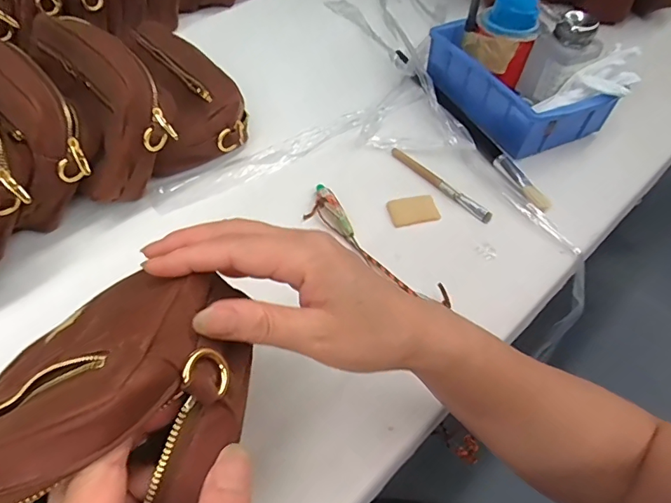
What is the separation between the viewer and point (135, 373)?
0.181m

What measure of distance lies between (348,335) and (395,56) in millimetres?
479

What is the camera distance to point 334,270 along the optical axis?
0.226 m

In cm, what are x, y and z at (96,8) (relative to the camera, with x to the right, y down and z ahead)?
(-28.1, -28.7, 55.2)

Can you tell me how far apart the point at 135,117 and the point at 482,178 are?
1.090 feet

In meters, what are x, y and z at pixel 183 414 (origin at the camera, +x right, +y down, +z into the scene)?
(-0.065, 0.069, 0.199)

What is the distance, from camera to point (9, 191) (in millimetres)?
353

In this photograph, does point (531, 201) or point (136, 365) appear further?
point (531, 201)

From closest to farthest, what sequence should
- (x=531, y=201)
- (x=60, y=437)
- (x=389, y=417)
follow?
(x=60, y=437)
(x=389, y=417)
(x=531, y=201)

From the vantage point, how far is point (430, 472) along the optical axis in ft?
1.922

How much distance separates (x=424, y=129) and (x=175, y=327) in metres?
0.418

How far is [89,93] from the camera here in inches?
16.94

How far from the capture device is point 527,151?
0.517 meters

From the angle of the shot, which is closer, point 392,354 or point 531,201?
point 392,354

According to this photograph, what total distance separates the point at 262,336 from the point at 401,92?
444mm

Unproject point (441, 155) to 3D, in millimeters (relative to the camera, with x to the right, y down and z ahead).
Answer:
(114, -103, 505)

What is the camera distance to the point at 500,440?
0.969ft

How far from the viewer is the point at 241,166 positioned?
0.488m

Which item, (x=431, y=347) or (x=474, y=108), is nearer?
(x=431, y=347)

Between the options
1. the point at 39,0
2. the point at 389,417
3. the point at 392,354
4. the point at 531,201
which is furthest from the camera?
the point at 39,0

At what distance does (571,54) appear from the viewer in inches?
19.28

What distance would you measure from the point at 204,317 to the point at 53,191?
26.5cm

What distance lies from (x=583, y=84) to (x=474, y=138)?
118 millimetres
